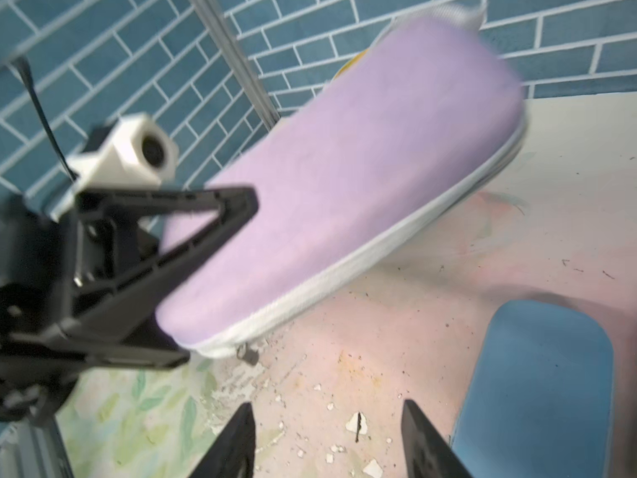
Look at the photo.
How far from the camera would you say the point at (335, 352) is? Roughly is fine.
Roughly 0.31 m from the viewpoint.
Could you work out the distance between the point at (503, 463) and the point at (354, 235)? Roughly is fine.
Just about 0.19 m.
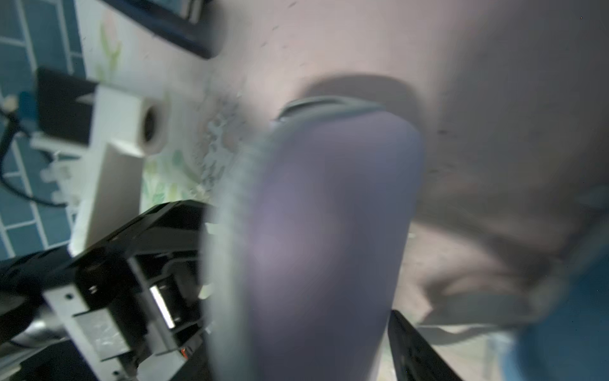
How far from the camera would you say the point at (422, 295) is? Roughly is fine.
Roughly 0.13 m from the viewpoint.
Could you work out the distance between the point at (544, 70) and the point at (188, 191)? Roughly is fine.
Just about 0.30 m.
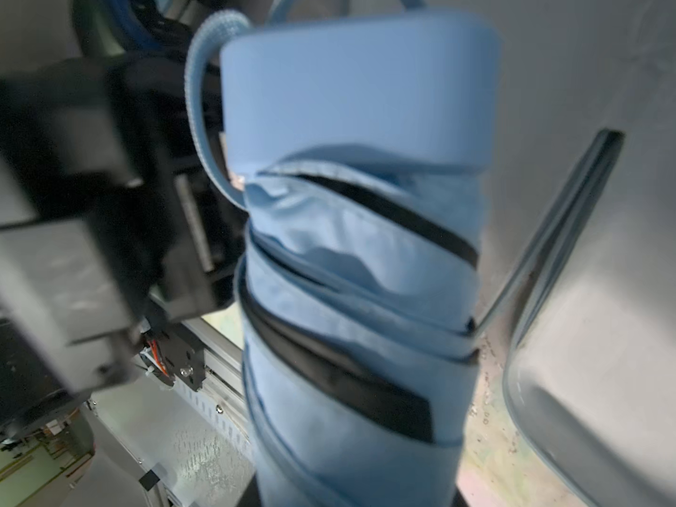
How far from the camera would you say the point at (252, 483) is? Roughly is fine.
Roughly 0.06 m from the viewpoint.
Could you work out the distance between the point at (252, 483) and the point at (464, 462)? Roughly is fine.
Just about 0.16 m.
